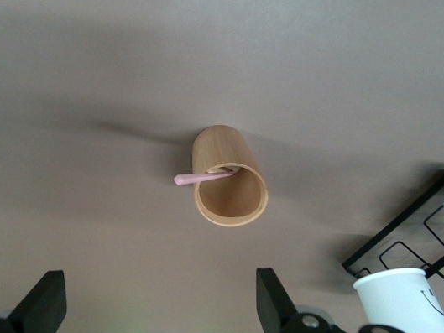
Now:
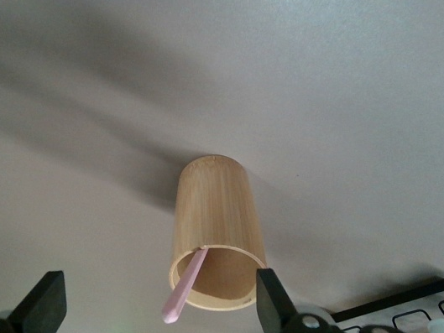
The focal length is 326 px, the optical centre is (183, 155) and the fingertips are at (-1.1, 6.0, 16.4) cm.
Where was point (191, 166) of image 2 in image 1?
[196, 140]
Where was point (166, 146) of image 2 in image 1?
[173, 133]
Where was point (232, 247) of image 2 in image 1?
[227, 163]
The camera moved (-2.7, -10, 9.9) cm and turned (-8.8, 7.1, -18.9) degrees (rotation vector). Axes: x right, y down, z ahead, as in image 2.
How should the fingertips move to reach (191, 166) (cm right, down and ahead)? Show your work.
In image 1: (196, 140)
Lens distortion: small
With the camera's turn undone = (196, 140) rotated by (8.8, -7.1, 18.9) degrees = (169, 88)
Disparity in y = 88 - 166 = -78 px
Pixels from centre = 88 - 155 = -67 px
Depth = (focal length * move down - pixels from centre * move ahead) / disparity = (326 * (-10) - (-67) * 9.9) / (-78) = (-3260 - (-663.3)) / (-78) = -2596.7 / (-78) = 33.3 cm
Right of the camera = (x - centre x) * depth / focal length = (191 - 183) * 33.3 / 326 = 0.8 cm
Down from the camera = (y - centre y) * depth / focal length = (166 - 155) * 33.3 / 326 = 1.1 cm
From the fingertips = (right, down, depth) - fingertips = (0.8, 1.1, 33.3) - (-1.1, 6.0, 16.4) = (1.9, -4.9, 16.9) cm
Between the fingers? no
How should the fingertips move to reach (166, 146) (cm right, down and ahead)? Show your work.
In image 1: (173, 133)
Lens distortion: small
With the camera's turn undone = (173, 133) rotated by (8.8, -7.1, 18.9) degrees = (149, 73)
Disparity in y = 73 - 146 = -73 px
Pixels from centre = 73 - 155 = -82 px
Depth = (focal length * move down - pixels from centre * move ahead) / disparity = (326 * (-10) - (-82) * 9.9) / (-73) = (-3260 - (-811.8)) / (-73) = -2448.2 / (-73) = 33.5 cm
Right of the camera = (x - centre x) * depth / focal length = (166 - 183) * 33.5 / 326 = -1.7 cm
Down from the camera = (y - centre y) * depth / focal length = (146 - 155) * 33.5 / 326 = -0.9 cm
From the fingertips = (right, down, depth) - fingertips = (-1.7, -0.9, 33.5) - (-1.1, 6.0, 16.4) = (-0.6, -6.9, 17.1) cm
Between the fingers? no
